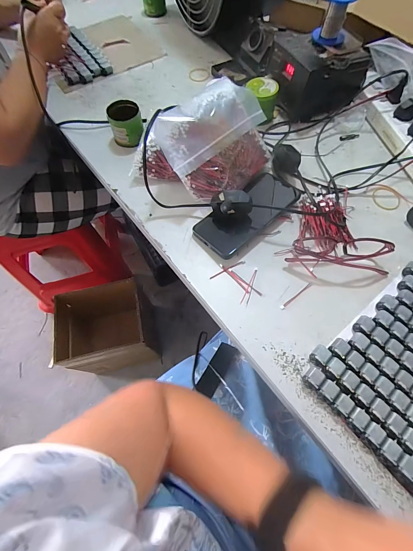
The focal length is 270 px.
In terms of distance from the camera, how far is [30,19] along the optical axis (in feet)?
1.648

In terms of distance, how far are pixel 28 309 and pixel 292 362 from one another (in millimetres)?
1268

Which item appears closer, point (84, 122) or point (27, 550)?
point (27, 550)

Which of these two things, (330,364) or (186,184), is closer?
(330,364)

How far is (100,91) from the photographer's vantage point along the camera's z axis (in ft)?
1.835

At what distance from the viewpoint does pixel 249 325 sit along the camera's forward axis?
356mm

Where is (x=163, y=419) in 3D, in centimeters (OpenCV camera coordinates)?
(-4.0, 13.4, 25.4)

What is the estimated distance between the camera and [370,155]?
48.7cm

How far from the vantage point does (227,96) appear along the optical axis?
0.399 meters

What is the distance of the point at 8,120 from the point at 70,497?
1.898 feet

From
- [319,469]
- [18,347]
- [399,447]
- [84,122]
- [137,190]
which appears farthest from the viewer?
[18,347]

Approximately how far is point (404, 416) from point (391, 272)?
0.186 meters

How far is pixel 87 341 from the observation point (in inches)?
42.06

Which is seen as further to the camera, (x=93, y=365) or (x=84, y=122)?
(x=93, y=365)

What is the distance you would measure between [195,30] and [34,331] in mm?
1181

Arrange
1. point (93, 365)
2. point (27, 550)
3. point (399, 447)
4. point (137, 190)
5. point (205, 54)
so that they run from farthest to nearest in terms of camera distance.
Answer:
point (93, 365) → point (205, 54) → point (137, 190) → point (399, 447) → point (27, 550)

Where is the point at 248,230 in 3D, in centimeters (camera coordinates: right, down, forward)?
(6.6, -7.0, 42.5)

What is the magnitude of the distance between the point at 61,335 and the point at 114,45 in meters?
0.801

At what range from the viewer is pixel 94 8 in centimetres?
69.8

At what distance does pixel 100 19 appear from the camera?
68.0 centimetres

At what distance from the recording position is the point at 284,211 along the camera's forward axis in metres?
0.406

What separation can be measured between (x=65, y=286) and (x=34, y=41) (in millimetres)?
781

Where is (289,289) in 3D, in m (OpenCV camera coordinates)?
(0.115, 0.019, 0.376)
